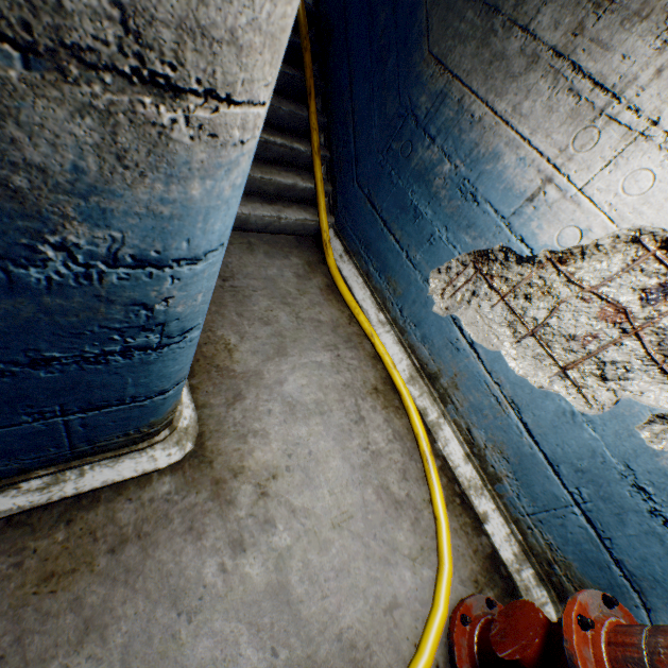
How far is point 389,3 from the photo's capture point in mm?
2488

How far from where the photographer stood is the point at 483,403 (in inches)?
87.4

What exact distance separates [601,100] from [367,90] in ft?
5.68

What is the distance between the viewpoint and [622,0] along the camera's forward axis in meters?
1.49

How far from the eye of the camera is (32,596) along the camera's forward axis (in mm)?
1195

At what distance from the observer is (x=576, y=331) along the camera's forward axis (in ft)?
5.80

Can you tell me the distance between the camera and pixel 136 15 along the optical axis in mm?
391

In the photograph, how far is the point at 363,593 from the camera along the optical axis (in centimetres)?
168

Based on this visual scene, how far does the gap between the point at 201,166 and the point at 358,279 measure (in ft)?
8.13

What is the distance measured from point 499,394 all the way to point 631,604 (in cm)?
115

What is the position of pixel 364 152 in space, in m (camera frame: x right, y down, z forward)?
(0.26, -1.51, 2.84)

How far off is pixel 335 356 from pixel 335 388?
0.88ft

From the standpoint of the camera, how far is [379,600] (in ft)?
5.57

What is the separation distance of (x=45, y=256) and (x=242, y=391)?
1.51 metres

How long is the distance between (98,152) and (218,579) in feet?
5.40

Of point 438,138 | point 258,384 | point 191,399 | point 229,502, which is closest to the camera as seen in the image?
point 229,502

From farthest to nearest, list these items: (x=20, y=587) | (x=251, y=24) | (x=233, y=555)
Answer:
(x=233, y=555) > (x=20, y=587) > (x=251, y=24)

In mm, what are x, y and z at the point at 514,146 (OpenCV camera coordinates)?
(1008, -1050, 1912)

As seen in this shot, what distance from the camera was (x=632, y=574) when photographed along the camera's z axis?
5.52ft

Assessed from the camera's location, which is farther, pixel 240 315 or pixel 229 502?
pixel 240 315

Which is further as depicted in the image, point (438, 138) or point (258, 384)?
point (438, 138)

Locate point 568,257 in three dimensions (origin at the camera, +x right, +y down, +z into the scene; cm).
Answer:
(121, -39, 176)
